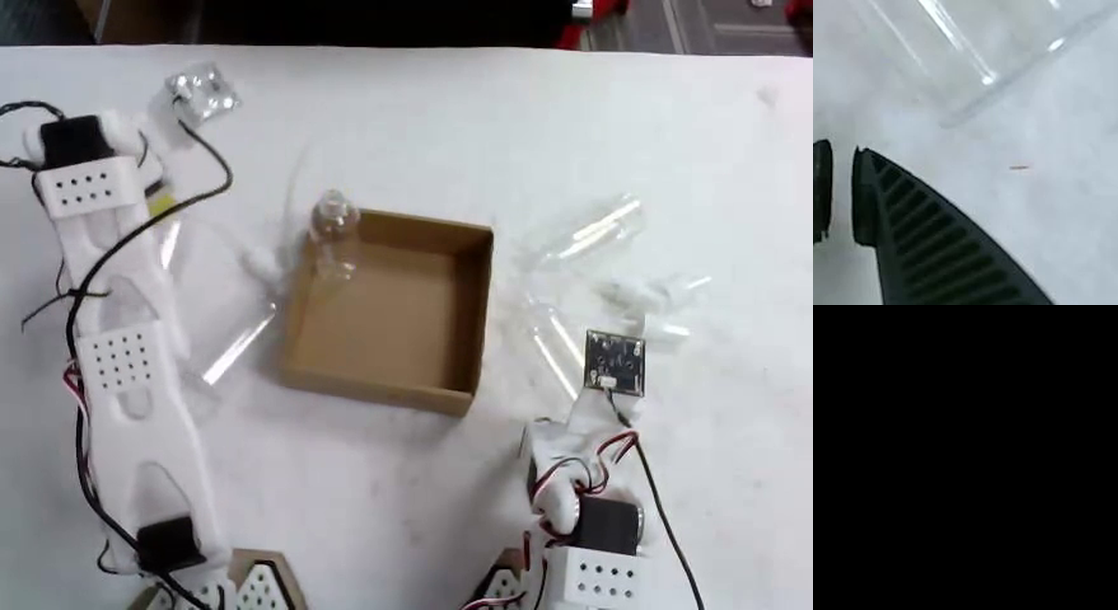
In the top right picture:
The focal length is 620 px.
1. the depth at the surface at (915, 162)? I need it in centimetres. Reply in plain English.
Depth: 16.2 centimeters.
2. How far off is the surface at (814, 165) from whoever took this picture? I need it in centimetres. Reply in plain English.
Roughly 12.5 centimeters from the viewpoint.
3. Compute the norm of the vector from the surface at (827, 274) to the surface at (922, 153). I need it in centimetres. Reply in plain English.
I'd say 4.0 centimeters.
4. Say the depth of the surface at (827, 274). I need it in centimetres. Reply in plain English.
The camera is 16.2 centimeters from the surface at (827, 274).
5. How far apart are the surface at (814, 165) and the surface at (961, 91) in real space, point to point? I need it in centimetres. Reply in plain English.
Around 5.0 centimeters.
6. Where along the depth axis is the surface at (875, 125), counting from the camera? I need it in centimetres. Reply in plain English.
It's about 15.9 centimeters away.
